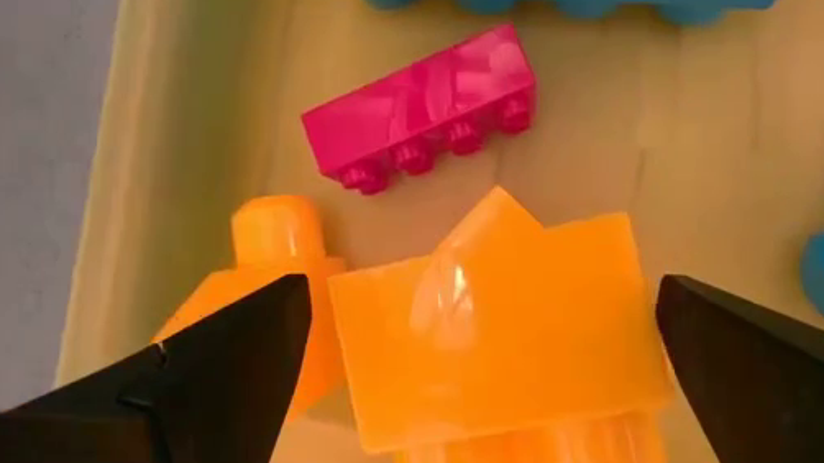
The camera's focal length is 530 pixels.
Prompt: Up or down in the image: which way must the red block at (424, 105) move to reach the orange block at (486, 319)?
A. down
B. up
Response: A

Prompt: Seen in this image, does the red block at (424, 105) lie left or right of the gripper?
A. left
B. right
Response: A

